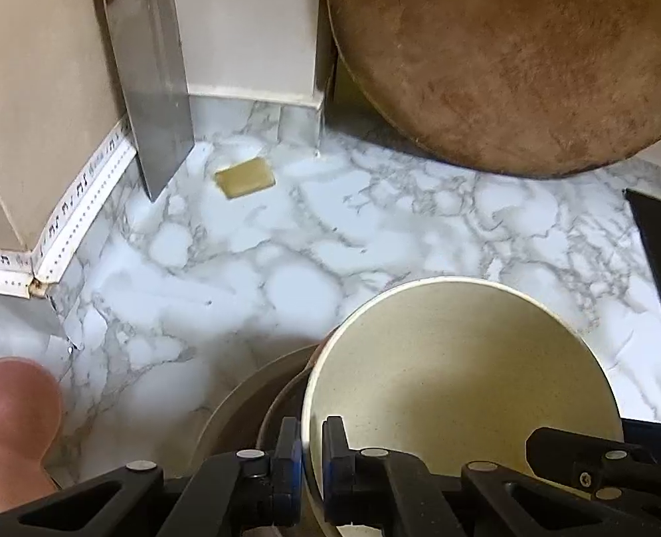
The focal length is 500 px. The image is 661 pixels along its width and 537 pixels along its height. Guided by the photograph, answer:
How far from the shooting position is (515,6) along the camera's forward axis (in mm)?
352

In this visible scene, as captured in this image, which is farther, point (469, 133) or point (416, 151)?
point (416, 151)

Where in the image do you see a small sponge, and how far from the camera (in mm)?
(244, 178), 442 mm

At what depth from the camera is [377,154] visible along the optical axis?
0.50 m

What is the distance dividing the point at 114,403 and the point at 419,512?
28.4cm

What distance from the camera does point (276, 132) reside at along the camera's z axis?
18.88 inches

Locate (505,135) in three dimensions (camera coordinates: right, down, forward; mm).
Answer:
(174, -134, 461)

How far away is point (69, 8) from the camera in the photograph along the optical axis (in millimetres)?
266

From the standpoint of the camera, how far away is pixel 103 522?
66 millimetres

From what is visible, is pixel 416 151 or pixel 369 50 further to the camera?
pixel 416 151

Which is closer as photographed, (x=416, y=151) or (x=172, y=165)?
(x=172, y=165)

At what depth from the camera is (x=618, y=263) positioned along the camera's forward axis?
0.44 metres

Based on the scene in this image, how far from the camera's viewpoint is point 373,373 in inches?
6.96

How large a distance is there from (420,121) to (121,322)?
0.32 m

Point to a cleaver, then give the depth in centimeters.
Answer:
(155, 80), 38.3 centimeters

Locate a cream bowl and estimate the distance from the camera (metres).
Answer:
(457, 373), 0.184 metres

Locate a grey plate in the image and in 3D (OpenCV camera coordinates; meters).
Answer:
(244, 406), at (-0.045, 0.072, 0.253)

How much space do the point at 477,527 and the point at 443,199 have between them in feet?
1.36

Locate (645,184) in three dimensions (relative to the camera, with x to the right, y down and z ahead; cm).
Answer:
(40.6, -11.6, 54.4)

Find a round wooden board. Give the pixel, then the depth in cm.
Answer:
(530, 14), 35.6 cm

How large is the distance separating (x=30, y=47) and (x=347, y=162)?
31.9cm

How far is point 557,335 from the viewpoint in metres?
0.17
